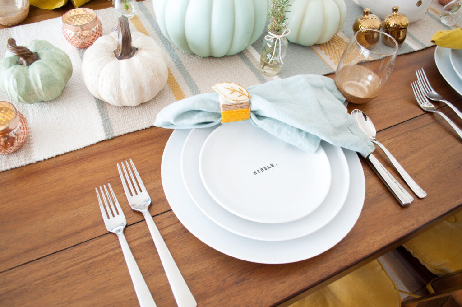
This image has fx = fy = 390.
[request] Taking depth into account, what's the distance between the white pumpkin located at (124, 71) and the blue linen napkin located at (281, 113) in centimeters?
[reply] 24.3 centimetres
[request] How far from the camera would you say the amber drinking glass located at (365, 65) is in centimeters?
[reply] 63.4 centimetres
[request] Distance of the blue linen napkin located at (281, 113) from the lens in centimeters?
[reply] 53.4 centimetres
[request] Quick one: the white dinner plate located at (256, 245) or the white pumpkin located at (124, 71), which is farther out from the camera?
[reply] the white pumpkin
[request] Nearer to camera: the spot at (270, 197), or the spot at (431, 158)?
[reply] the spot at (270, 197)
[request] What's the z-distance of the spot at (118, 95) from the camera in centimeters?
[reply] 59.5 centimetres
